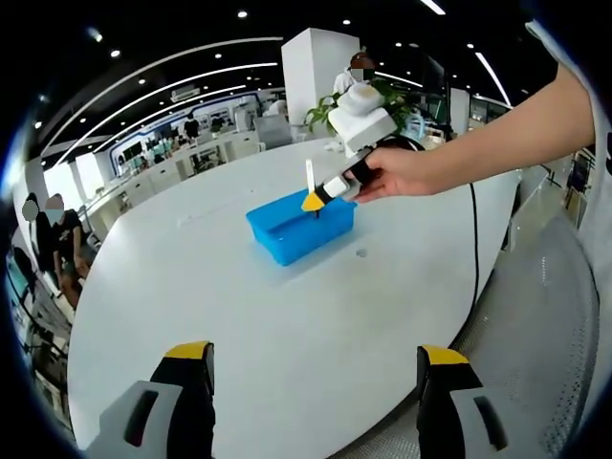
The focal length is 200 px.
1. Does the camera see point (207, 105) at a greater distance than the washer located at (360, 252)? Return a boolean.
True
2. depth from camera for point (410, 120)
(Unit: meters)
Depth: 0.621 m.
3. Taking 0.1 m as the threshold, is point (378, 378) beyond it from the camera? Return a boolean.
True
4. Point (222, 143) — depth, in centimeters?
Roughly 226.1 cm from the viewpoint.
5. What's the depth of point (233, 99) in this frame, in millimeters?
Its depth is about 3829 mm.
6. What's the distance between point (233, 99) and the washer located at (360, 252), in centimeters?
roughly 563.3 cm
